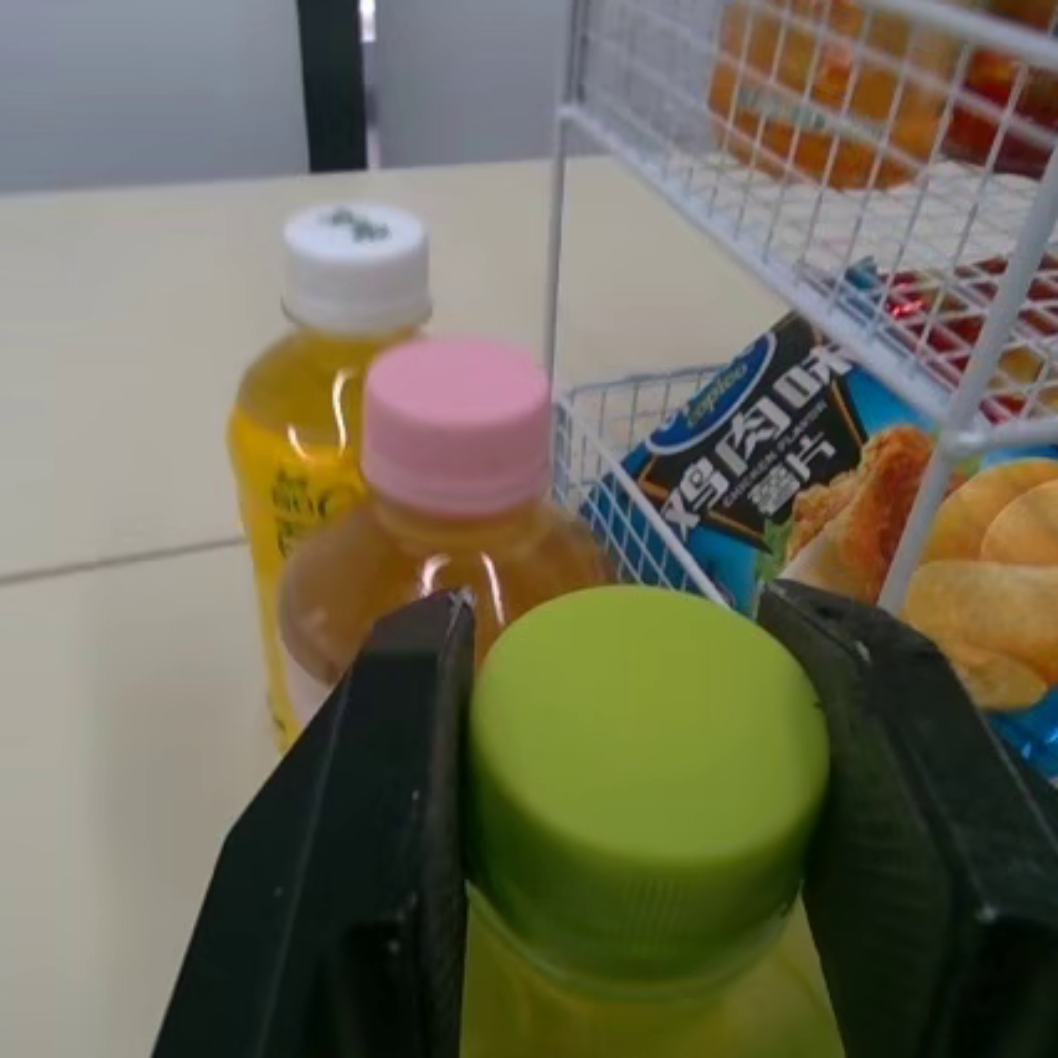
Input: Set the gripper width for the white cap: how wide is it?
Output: 2.8 cm.
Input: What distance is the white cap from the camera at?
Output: 18.9 cm.
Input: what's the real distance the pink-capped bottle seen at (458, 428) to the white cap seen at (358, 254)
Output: 6.4 cm.
